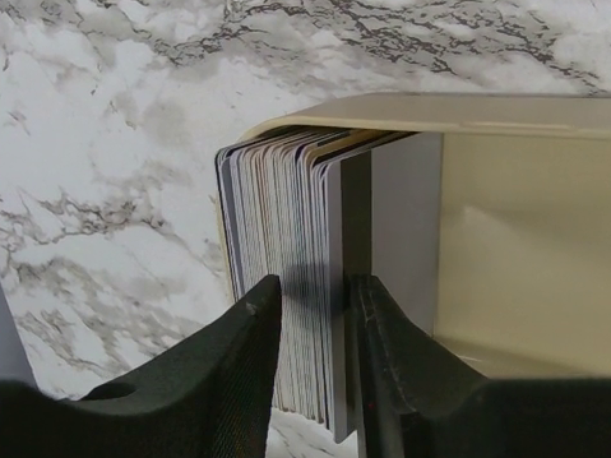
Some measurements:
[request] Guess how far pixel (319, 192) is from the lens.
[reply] In camera coordinates, pixel (319, 192) has a depth of 13.5 centimetres.
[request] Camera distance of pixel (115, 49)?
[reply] The range from the camera to pixel (115, 49) is 24.3 centimetres.
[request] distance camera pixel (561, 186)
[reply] The camera is separated from pixel (561, 186) by 16.0 centimetres.
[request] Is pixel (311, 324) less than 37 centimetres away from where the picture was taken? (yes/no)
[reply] Yes
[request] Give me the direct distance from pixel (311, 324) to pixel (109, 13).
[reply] Pixel (311, 324) and pixel (109, 13) sit about 16.8 centimetres from each other.
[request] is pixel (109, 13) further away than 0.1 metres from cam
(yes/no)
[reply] Yes
